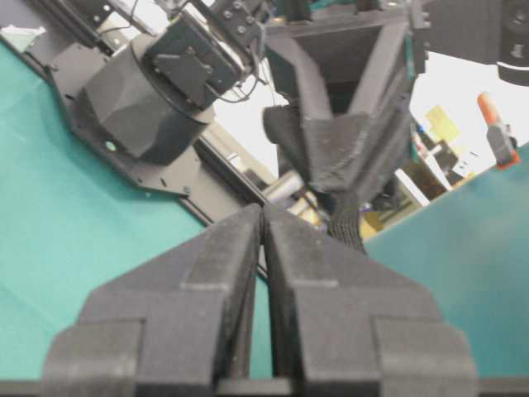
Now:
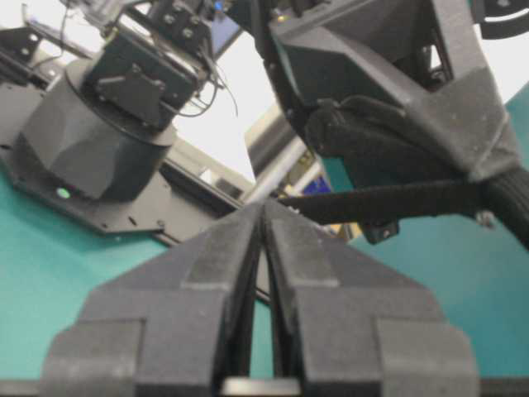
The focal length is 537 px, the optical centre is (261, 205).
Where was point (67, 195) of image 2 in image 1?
[113, 148]
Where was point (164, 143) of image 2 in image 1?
[203, 121]
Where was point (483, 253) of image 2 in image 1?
[469, 273]
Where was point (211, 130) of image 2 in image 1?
[246, 120]
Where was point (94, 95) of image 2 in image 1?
[151, 67]
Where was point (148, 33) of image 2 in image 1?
[207, 23]
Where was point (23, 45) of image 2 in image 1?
[96, 13]
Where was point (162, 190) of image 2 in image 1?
[193, 163]
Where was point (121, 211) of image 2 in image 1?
[155, 171]
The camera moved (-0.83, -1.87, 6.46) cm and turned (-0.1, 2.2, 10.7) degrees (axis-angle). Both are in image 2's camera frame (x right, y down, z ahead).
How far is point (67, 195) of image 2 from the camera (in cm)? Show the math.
In image 1: (113, 148)
Lens distortion: small
With the camera's turn undone = (113, 148) rotated by (0.1, -2.2, -10.7) degrees = (82, 177)
Shift in y = 177 - 195 = -18 px
Pixels from centre = 177 - 205 = -28 px
Depth = (focal length * move down - pixels from centre * move ahead) / shift = (537 * (-1.87) - (-28) * 6.46) / (-18) = (-1004.19 - (-180.88)) / (-18) = -823.31 / (-18) = 45.7 cm
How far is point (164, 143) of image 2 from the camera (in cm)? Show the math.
In image 1: (203, 121)
Lens distortion: small
With the camera's turn undone = (203, 121) rotated by (0.1, -2.2, -10.7) degrees = (167, 134)
Shift in y = 134 - 143 = -9 px, too small to triangulate
Depth by eye ≈ 49.9 cm
